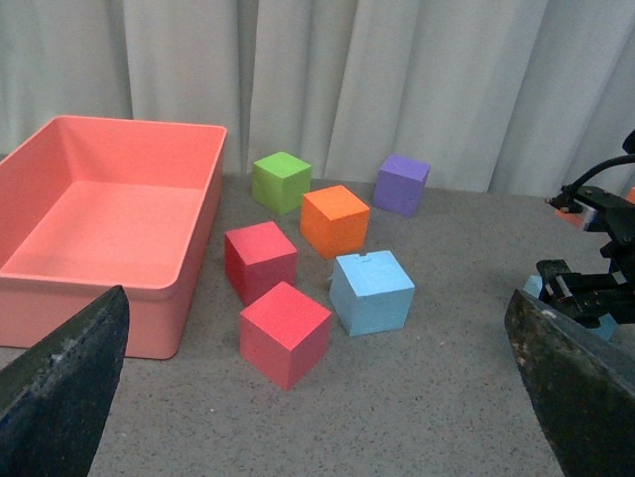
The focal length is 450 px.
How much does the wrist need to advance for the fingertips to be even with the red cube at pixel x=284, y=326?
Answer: The red cube at pixel x=284, y=326 is 21.1 centimetres ahead.
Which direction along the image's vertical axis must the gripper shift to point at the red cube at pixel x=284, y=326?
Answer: In the picture, down.
